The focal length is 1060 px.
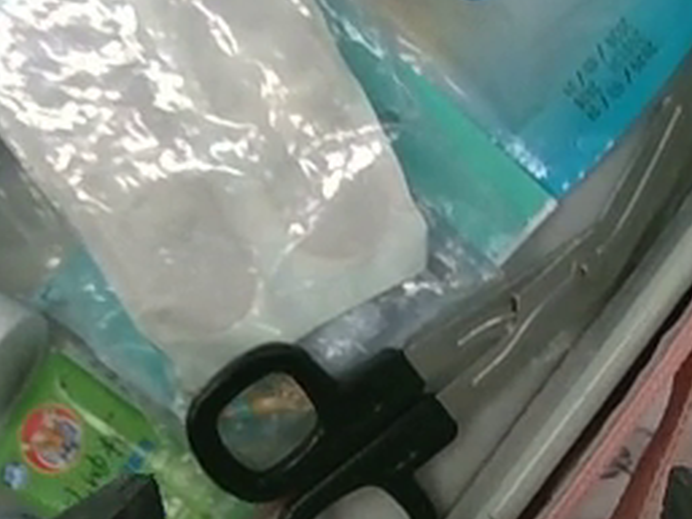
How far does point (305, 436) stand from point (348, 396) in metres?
0.013

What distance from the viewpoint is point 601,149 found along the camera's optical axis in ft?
0.730

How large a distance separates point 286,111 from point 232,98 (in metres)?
0.011

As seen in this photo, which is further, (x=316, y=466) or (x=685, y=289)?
(x=316, y=466)

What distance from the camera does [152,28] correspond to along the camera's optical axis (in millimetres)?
212

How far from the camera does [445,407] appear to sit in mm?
229

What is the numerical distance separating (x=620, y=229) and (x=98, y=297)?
114 mm

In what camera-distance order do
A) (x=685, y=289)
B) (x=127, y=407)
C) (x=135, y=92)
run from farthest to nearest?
1. (x=127, y=407)
2. (x=135, y=92)
3. (x=685, y=289)

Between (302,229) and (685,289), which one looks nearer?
(685,289)

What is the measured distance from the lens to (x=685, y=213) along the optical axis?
8.51 inches

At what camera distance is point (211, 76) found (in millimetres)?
214

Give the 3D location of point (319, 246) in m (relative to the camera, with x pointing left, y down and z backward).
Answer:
(0.005, -0.002, -0.218)

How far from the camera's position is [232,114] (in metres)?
0.215

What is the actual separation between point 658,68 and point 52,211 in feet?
0.405

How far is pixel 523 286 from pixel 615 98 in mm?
44

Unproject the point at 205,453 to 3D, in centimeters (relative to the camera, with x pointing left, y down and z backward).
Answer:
(2.9, 4.1, -22.2)

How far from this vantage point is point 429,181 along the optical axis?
0.223 metres

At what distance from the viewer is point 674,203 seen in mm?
224

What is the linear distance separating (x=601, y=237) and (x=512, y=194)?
0.022 m

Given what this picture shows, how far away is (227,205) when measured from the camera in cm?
21.6

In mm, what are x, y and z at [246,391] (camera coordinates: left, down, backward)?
(21, 28, -223)

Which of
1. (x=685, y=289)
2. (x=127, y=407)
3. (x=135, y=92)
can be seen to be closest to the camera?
(x=685, y=289)
